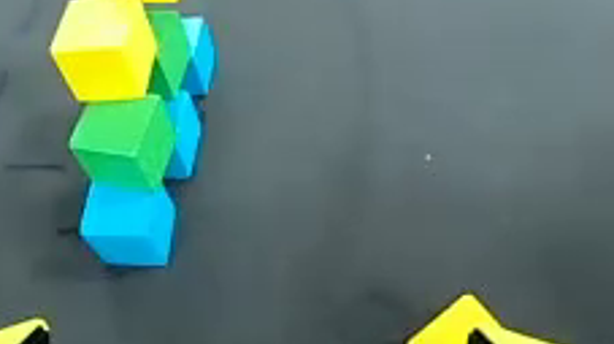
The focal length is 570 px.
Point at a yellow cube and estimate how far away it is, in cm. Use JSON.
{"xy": [106, 44], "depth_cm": 20.3}
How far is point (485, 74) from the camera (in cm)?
28.2
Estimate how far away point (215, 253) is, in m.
0.245
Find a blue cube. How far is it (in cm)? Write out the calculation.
Pixel: (131, 220)
Endpoints: (82, 223), (171, 228)
Span in pixels = sqrt((171 - 82)^2 + (228 - 223)^2) = 89 px
Real span ≈ 3.7 cm
Distance from the camera = focal length * real span / span in pixels = 570 * 3.7 / 89 = 23.7 cm
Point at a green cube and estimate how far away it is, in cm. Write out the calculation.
Pixel: (125, 139)
Endpoints: (71, 142), (171, 142)
Span in pixels = 171 - 71 = 100 px
Real span ≈ 4.1 cm
Distance from the camera = focal length * real span / span in pixels = 570 * 4.1 / 100 = 23.4 cm
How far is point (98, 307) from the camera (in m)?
0.235
